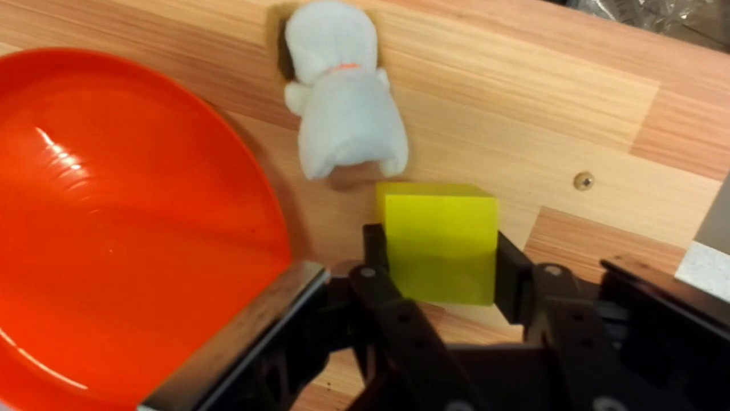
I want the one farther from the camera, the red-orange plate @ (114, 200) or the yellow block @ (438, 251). red-orange plate
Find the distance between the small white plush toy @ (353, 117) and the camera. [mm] 150
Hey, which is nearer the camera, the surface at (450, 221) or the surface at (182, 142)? surface at (450, 221)
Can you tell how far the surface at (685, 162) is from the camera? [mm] 181
